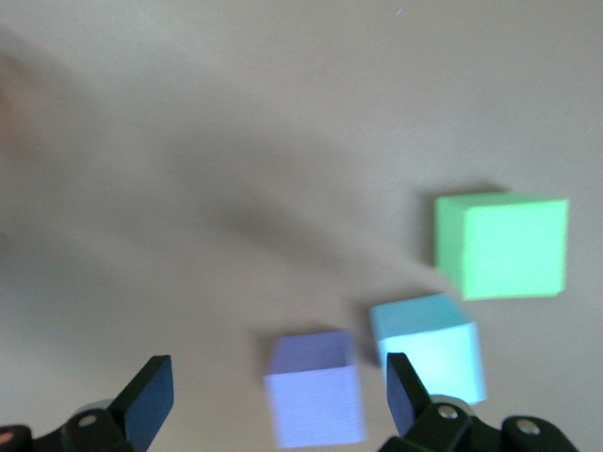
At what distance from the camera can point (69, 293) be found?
1.051 feet

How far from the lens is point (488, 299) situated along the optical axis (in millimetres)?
293

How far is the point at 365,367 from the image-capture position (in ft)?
1.025

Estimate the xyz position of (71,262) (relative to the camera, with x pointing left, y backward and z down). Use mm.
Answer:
(203, -315, 30)

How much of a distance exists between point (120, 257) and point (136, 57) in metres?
0.162

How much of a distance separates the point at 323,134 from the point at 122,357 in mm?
264

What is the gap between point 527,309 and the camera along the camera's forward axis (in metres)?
0.291

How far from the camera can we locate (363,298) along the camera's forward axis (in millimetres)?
301

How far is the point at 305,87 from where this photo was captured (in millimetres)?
273

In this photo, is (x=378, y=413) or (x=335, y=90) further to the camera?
(x=378, y=413)

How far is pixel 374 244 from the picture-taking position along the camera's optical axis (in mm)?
291

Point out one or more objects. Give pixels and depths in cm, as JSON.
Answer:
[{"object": "green block", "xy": [501, 245], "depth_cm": 22.8}, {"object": "purple block", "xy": [314, 387], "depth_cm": 25.9}, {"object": "light blue block", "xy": [429, 347], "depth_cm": 24.9}]

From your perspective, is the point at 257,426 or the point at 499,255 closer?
the point at 499,255

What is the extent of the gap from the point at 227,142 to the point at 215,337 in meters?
0.166

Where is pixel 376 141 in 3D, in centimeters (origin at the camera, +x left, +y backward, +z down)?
(-5.5, -27.6, -6.5)

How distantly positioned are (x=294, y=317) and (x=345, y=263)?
0.064 m

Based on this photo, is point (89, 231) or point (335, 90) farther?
point (89, 231)

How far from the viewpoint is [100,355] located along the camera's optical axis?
0.329 m
